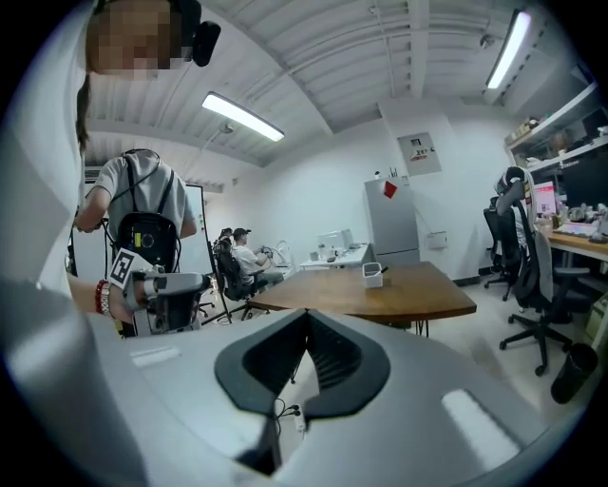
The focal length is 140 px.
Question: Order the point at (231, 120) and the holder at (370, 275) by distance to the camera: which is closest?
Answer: The holder at (370, 275), by the look of it.

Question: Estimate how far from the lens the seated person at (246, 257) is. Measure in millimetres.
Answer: Approximately 1980 millimetres.

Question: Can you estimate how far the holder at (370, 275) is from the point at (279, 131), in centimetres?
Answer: About 213.4 centimetres apart.

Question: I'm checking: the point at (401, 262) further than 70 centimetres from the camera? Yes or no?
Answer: Yes.

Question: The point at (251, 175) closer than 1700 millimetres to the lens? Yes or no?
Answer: No.

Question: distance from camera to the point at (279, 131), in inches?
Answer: It's about 68.3 inches away.

